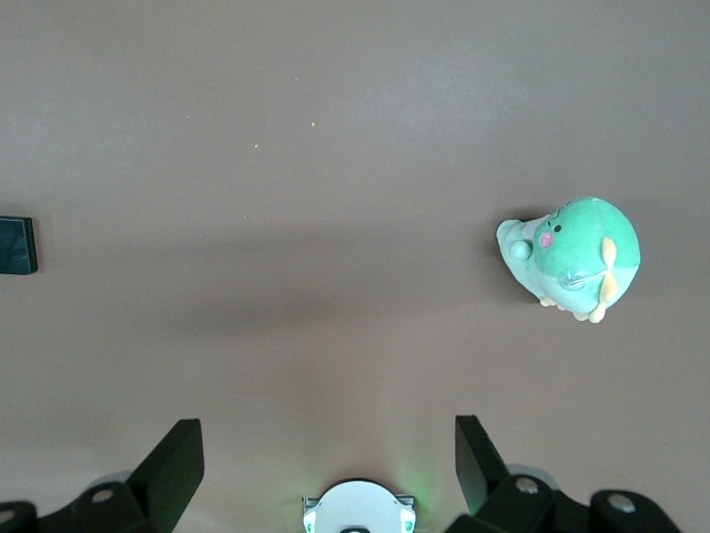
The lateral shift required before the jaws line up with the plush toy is 23.4 cm right.
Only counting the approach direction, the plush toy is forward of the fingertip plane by 27.3 cm.
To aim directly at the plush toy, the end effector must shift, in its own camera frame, up.
